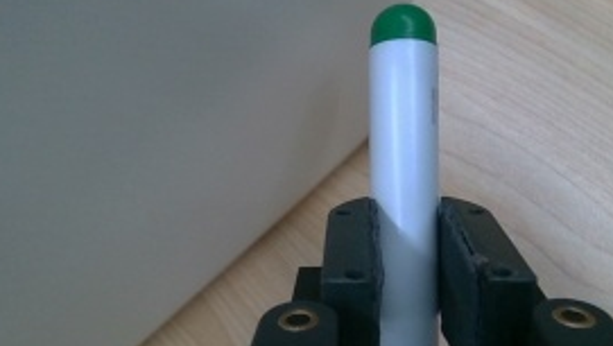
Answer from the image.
[request] distance camera pixel (525,118)
(in meters)
[reply] 0.185
[request] What's the distance to pixel (116,215) from the camera position, in meters?
[reply] 0.120
[request] i need the depth for pixel (365,53)
(in meters)
[reply] 0.146
[request] Compute the depth of pixel (471,53) in camera coordinates. (in meters)
[reply] 0.202
[request] Can you estimate how far pixel (365,53) is from pixel (116,215), in meters?
[reply] 0.081
[request] How far away does pixel (195,274) sit from the point where this was shot, in meters?
[reply] 0.169
[request] Give the depth of pixel (566,342) relative to the camera. (in meters)
[reply] 0.060
